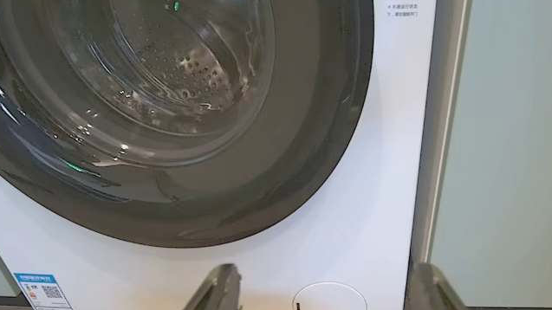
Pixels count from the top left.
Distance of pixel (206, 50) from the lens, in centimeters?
Pixel (206, 50) sits about 49.6 cm away.
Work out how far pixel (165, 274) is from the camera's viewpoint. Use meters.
It's about 0.631 m away.
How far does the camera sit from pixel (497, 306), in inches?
It's 23.9 in away.
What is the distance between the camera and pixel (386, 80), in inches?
Somewhere near 18.1 in.
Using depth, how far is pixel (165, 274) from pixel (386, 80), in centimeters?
roughly 41.4 cm
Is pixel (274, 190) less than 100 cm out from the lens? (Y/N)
Y.
